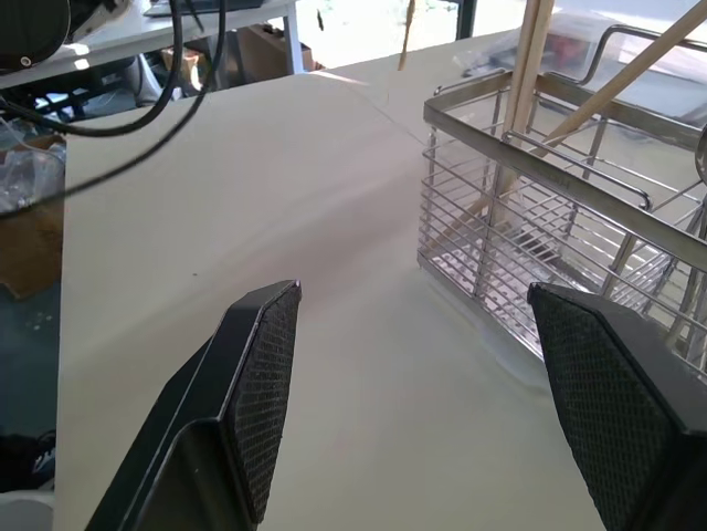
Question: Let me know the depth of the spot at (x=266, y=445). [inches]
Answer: 2.9in.

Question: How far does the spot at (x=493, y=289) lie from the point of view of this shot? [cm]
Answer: 31.2cm.

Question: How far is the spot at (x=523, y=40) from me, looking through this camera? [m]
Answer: 0.280m.

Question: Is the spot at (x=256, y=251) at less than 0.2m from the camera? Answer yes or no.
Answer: No.

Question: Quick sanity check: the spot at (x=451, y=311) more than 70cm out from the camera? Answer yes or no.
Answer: No.

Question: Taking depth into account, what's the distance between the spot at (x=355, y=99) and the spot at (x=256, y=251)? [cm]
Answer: 33.8cm.

